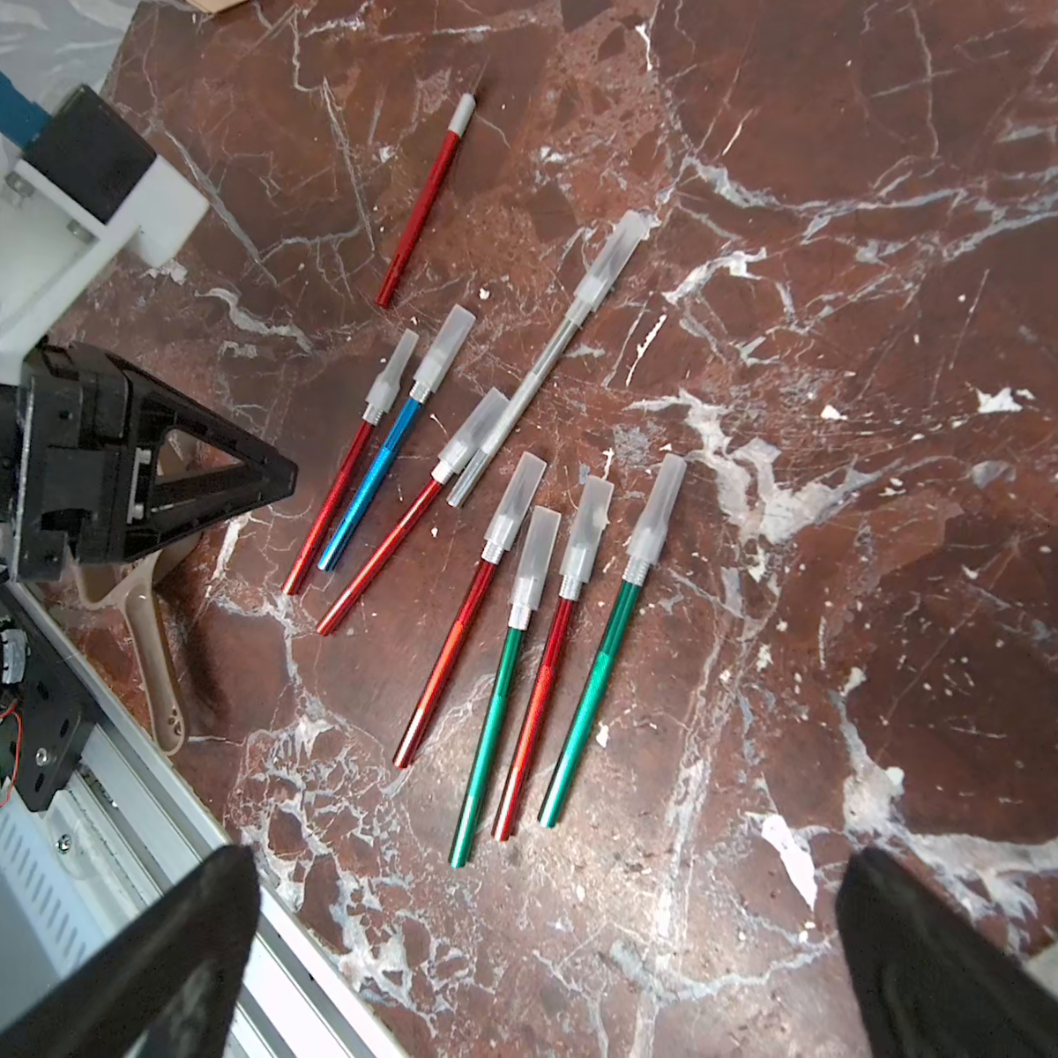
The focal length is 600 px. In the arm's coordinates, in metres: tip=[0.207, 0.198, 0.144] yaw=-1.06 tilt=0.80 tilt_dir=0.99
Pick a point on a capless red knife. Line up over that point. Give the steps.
Capless red knife: pixel (424, 208)
Going straight down, the gripper lands at: (706, 767)
Gap right in the picture ≈ -0.133 m
Gap up in the picture ≈ 0.257 m
Picture right, in the arm's axes = (cos(yaw), sin(yaw)) = (cos(-1.06), sin(-1.06)) = (0.489, -0.872)
Picture up, in the arm's axes = (-sin(yaw), cos(yaw)) = (0.872, 0.489)
Move = gap right × picture right + gap up × picture up = -0.133 × (0.489, -0.872) + 0.257 × (0.872, 0.489) = (0.159, 0.242) m
Target = tip + move = (0.207, 0.198) + (0.159, 0.242) = (0.366, 0.440) m
Length of the move = √(0.159² + 0.242²) = 0.290 m
Lined up before moving (within 0.02 m)? 0.290 ≥ 0.02, so no
